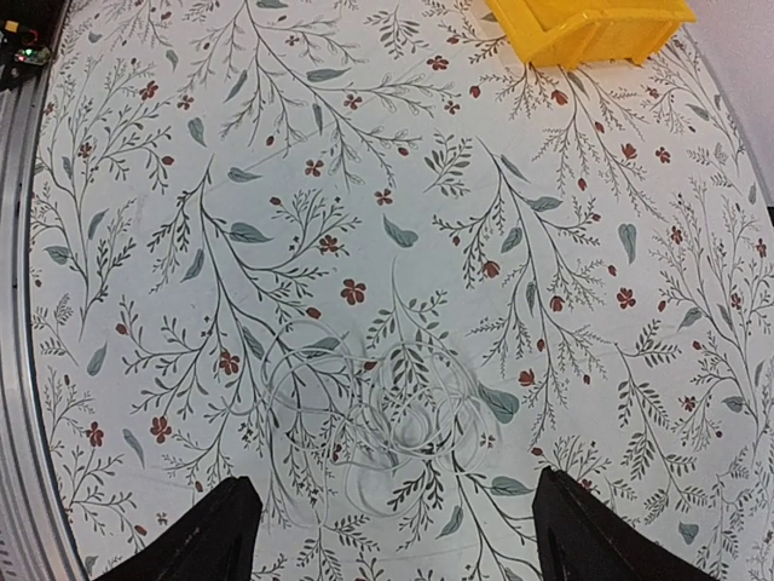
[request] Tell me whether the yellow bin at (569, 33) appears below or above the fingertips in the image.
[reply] The yellow bin at (569, 33) appears above the fingertips in the image.
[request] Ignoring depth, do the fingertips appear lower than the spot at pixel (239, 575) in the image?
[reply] No.
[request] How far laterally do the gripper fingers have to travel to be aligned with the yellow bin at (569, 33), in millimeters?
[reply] 131 mm to the right, roughly.
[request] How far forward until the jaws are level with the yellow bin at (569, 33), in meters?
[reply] The yellow bin at (569, 33) is 0.235 m ahead.
